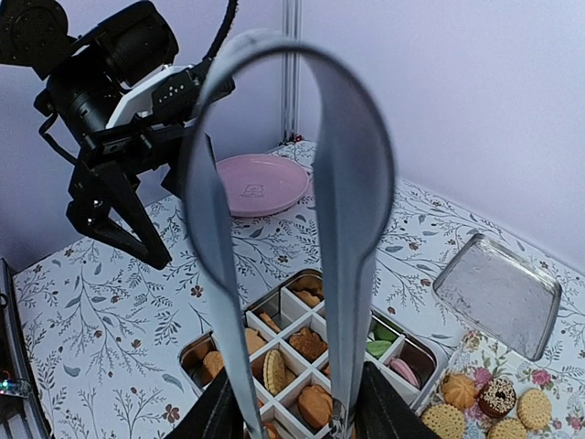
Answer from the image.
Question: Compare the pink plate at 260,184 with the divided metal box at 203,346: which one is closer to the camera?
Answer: the divided metal box

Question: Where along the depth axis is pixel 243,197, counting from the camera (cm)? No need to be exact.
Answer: 54 cm

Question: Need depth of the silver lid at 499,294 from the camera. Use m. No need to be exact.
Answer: 0.37 m

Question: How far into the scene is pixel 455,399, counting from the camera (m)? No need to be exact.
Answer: 0.25 m

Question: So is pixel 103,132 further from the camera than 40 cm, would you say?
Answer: nope

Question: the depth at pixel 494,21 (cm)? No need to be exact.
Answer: 37 cm

